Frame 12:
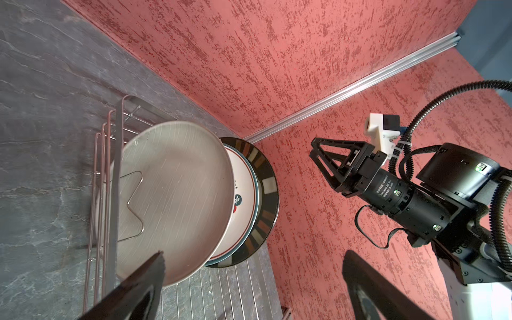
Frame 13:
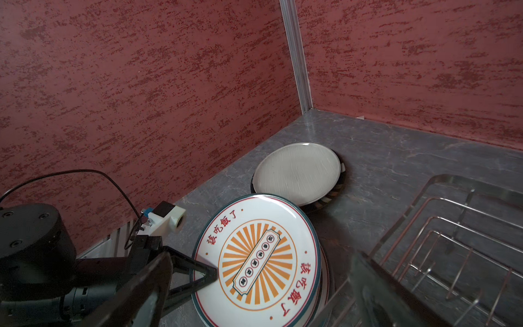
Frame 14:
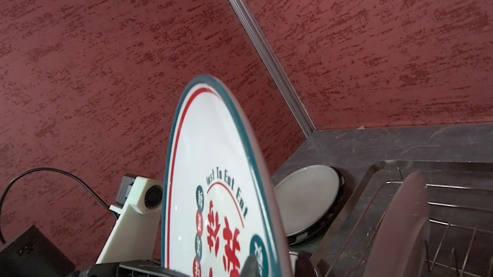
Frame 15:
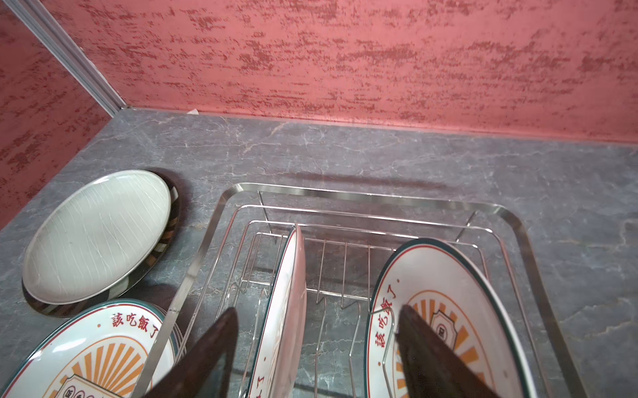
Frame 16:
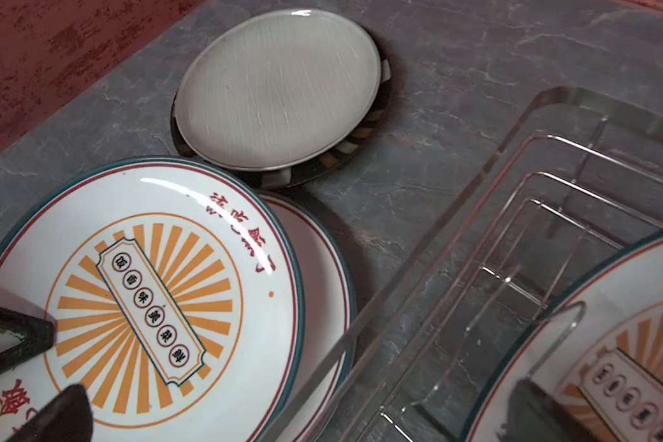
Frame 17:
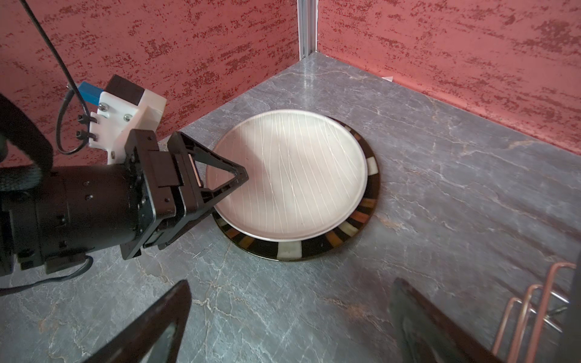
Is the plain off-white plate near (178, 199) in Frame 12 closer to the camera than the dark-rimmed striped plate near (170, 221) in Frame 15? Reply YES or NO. YES.
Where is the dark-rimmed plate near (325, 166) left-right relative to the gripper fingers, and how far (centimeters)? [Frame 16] right: 3.2
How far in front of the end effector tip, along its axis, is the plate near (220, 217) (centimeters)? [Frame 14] 4.4
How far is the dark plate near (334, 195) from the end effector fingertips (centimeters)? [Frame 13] 30.3
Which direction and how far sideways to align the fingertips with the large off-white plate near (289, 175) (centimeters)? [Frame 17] right: 0.6
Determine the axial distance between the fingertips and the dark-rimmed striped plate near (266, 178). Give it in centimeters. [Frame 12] 21.9
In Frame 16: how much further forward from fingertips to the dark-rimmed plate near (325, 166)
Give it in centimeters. 26.0
